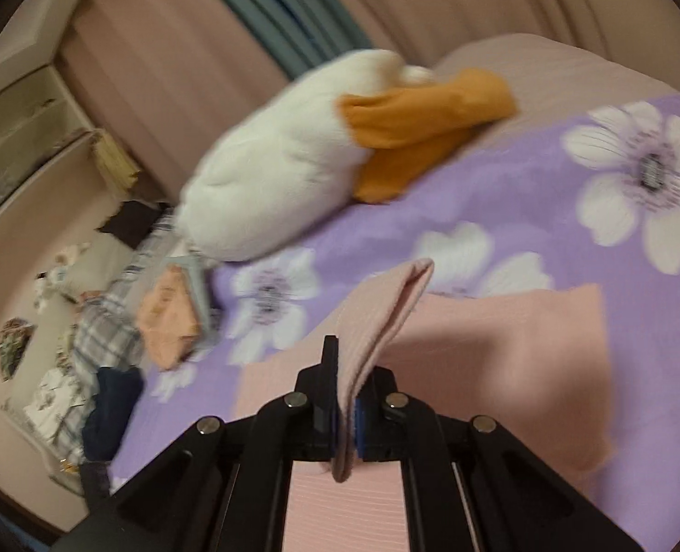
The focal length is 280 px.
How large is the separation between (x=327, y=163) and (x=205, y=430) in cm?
29.6

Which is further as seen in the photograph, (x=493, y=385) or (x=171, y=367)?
(x=171, y=367)

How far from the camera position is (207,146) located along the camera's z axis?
1.124 m

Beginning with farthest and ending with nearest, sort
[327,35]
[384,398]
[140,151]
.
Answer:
[140,151]
[327,35]
[384,398]

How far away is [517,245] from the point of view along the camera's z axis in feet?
0.793

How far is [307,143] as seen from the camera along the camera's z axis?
0.287 m

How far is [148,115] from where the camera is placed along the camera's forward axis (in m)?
1.000

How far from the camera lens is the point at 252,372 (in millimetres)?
372

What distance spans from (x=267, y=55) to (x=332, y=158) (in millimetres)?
898

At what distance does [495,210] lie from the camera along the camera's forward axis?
0.247m

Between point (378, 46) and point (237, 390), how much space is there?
104.3cm

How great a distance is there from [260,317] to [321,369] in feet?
1.288

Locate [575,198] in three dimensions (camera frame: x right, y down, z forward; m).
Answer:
(0.229, -0.075, 0.196)

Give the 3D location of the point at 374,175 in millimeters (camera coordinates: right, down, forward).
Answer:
(41, -121, 327)

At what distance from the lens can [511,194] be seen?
23.3 cm

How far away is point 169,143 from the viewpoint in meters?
1.126

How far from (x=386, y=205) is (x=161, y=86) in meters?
1.312

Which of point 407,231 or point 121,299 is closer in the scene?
point 407,231

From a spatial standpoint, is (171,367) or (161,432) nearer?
(161,432)

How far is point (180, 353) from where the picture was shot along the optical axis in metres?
0.540

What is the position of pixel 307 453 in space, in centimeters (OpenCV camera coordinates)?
(-0.9, 4.8, 6.6)

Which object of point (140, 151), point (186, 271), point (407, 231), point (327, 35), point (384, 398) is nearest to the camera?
point (384, 398)

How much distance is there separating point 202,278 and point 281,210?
1.072ft
